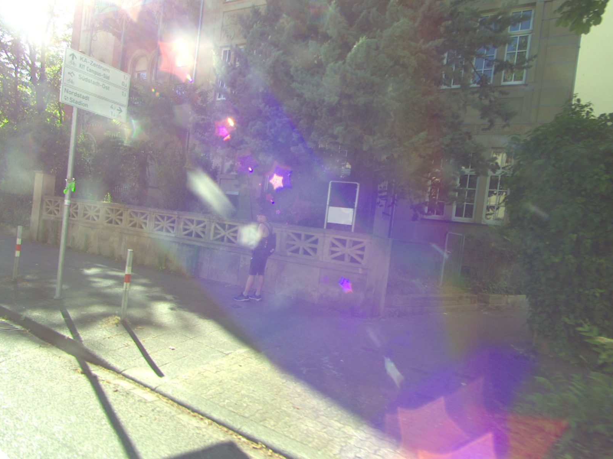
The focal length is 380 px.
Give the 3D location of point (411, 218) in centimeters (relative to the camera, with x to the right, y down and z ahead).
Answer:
(338, -34, 1237)

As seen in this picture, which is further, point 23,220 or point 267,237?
point 23,220

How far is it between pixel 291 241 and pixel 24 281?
4715 millimetres

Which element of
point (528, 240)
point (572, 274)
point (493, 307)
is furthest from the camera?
point (493, 307)

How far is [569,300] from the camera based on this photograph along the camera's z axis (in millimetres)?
5111

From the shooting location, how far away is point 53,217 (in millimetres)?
10906

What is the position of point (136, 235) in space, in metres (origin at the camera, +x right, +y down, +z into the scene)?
(-4.26, 0.15, 9.32)

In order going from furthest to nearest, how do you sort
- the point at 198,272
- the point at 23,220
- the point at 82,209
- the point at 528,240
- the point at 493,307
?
the point at 23,220, the point at 82,209, the point at 493,307, the point at 198,272, the point at 528,240

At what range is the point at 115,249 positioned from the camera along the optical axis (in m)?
9.63

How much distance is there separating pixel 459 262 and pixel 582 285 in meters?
6.67

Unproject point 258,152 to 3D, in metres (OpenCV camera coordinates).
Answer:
(-0.76, -1.17, 5.96)

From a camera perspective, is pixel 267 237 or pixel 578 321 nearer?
pixel 578 321

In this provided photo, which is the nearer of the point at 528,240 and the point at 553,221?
the point at 553,221

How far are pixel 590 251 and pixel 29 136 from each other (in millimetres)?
13567

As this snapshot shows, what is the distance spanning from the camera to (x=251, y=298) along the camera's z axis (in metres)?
6.92

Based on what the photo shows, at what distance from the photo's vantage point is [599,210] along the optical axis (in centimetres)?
489

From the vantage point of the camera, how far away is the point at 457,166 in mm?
7898

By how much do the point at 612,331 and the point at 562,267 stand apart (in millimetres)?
979

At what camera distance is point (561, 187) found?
5.09m

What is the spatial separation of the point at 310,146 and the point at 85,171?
10.3 meters

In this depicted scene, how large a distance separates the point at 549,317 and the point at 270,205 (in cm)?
721

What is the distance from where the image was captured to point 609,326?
16.2 feet

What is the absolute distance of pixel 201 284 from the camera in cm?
786
